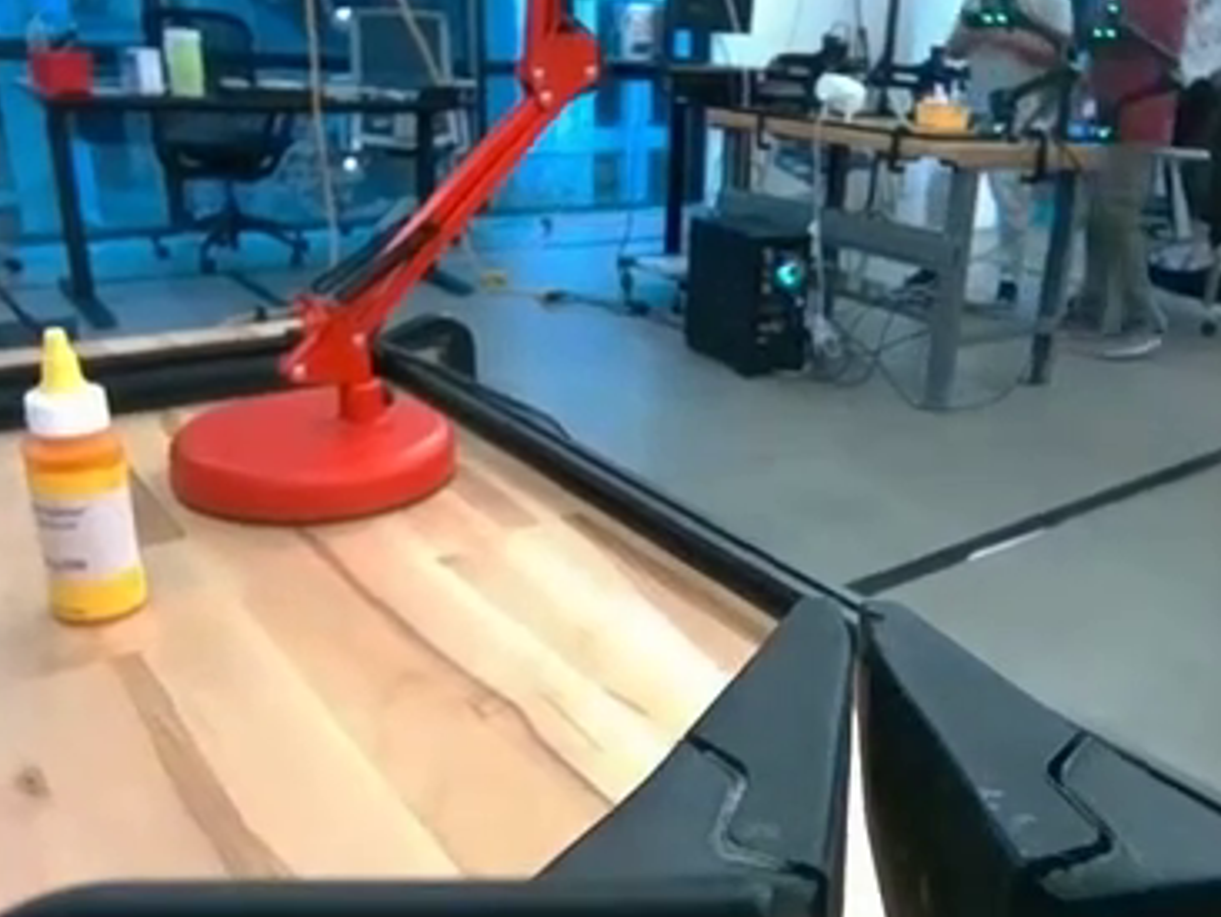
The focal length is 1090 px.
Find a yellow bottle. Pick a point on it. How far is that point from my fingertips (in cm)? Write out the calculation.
Where the fingertips would meet: at (874, 668), depth: about 10.9 cm
Yellow bottle: at (75, 445), depth: about 42.4 cm
Forward = object depth - fingertip depth = 42.4 - 10.9 = 31.5 cm
Right of the fingertips: about -28.4 cm
Down from the fingertips: about -3.4 cm
Distance = sqrt(forward^2 + right^2 + down^2) = sqrt(31.5^2 + (-28.4)^2 + (-3.4)^2) = 42.5 cm
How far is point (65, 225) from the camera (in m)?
3.39
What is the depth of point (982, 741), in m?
0.07
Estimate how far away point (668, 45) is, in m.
3.79
